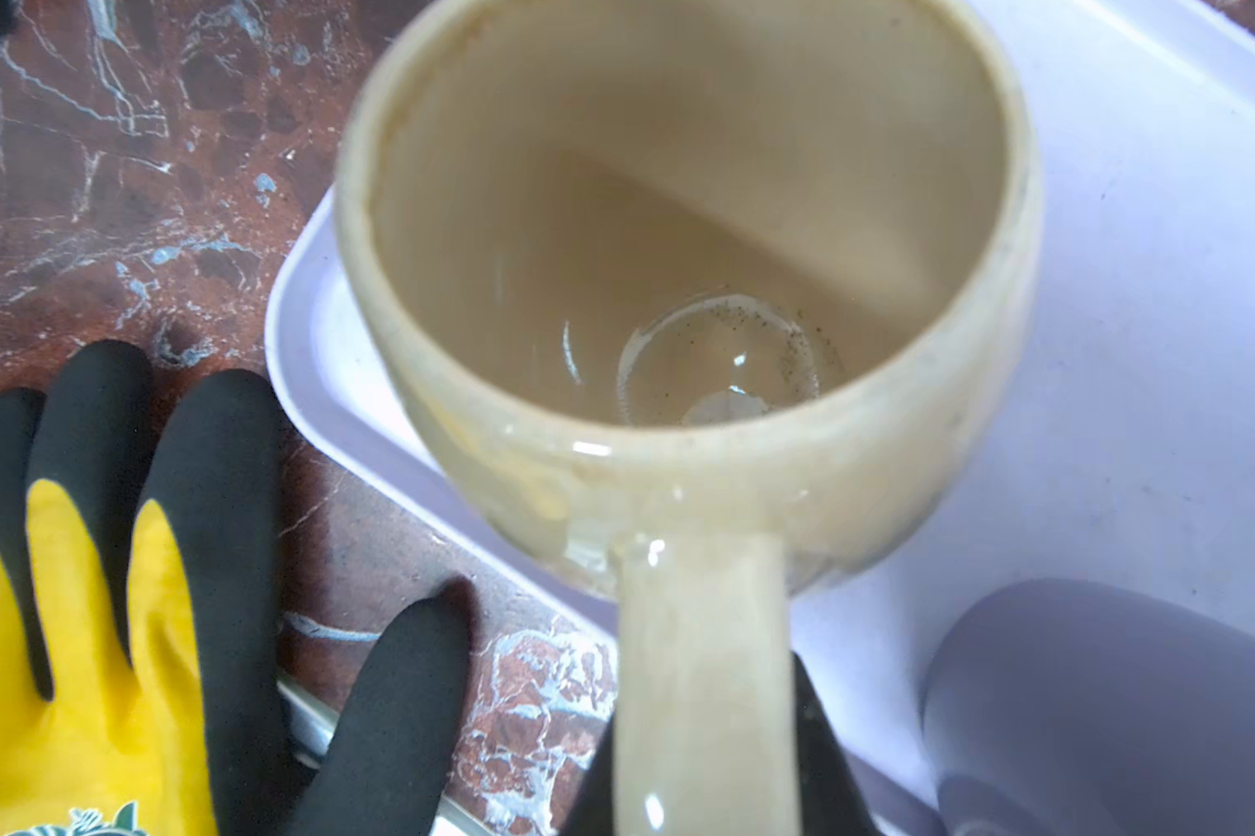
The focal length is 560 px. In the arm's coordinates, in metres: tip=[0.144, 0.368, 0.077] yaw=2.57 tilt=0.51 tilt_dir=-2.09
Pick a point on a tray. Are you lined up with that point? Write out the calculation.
Tray: at (1250, 449)
Spot straight below the gripper: (709, 553)
Gap right in the image ≈ 0.156 m
Gap up in the image ≈ 0.027 m
Image right, in the arm's axes = (cos(yaw), sin(yaw)) = (cos(2.57), sin(2.57)) = (-0.841, 0.541)
Image up, in the arm's axes = (-sin(yaw), cos(yaw)) = (-0.541, -0.841)
Move = gap right × image right + gap up × image up = 0.156 × (-0.841, 0.541) + 0.027 × (-0.541, -0.841) = (-0.146, 0.062) m
New position = tip + move = (0.144, 0.368) + (-0.146, 0.062) = (-0.002, 0.430) m
Length of the move = √((-0.146)² + 0.062²) = 0.159 m
Lined up (within 0.02 m)? 0.159 ≥ 0.02, so no
